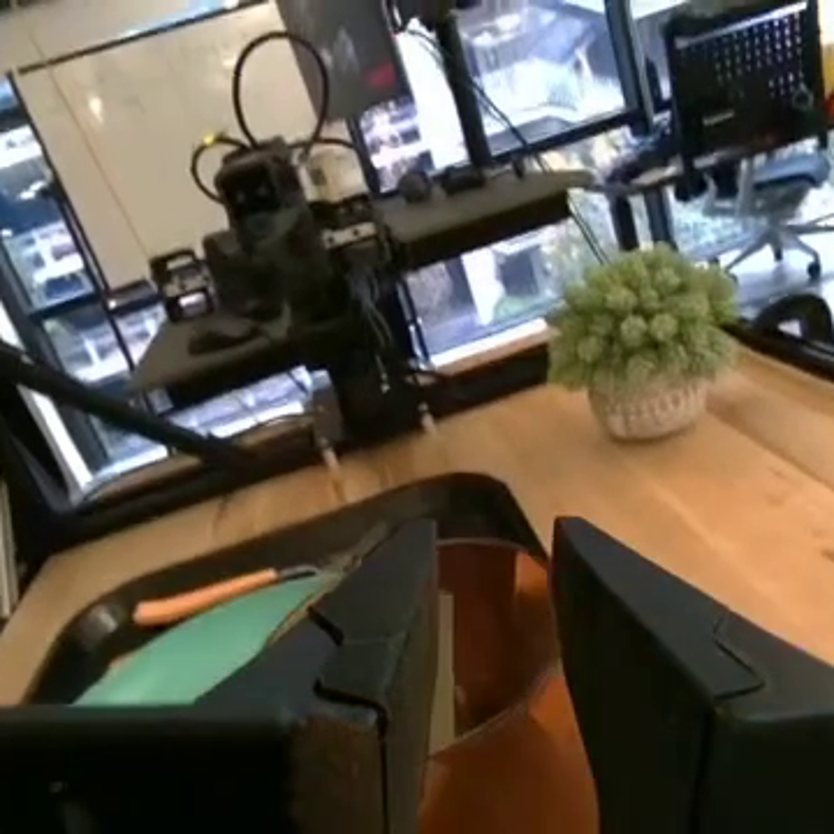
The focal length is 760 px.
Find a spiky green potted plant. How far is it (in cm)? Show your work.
Position in the image: (640, 346)
Edge pixels: (597, 415), (685, 260)
Size in pixels = sqrt((685 - 597)^2 + (415 - 260)^2) = 178 px
Physical size: about 13.7 cm
Depth = focal length * physical size / size in pixels = 760 * 13.7 / 178 = 58.5 cm
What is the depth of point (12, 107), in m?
3.150
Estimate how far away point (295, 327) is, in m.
0.741
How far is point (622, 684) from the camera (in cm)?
7.8
